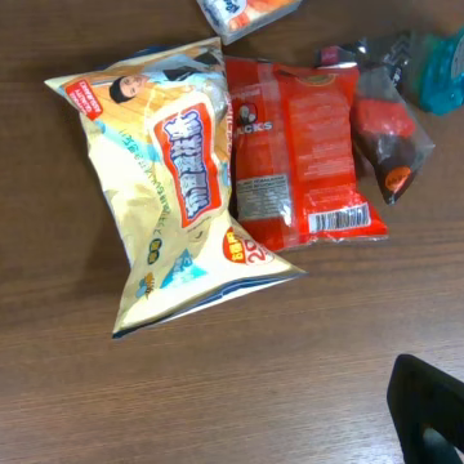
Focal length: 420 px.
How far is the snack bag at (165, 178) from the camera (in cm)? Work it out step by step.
Actual size ~ 18.2 cm
Opposite edges: (126, 59), (208, 305)
Size in pixels = sqrt((208 - 126)**2 + (305 - 59)**2) = 259 px
Depth = focal length * actual size / size in pixels = 420 * 18.2 / 259 = 29.5 cm
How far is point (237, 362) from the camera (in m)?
0.328
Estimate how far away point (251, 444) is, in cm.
32.4
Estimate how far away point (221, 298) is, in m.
0.279
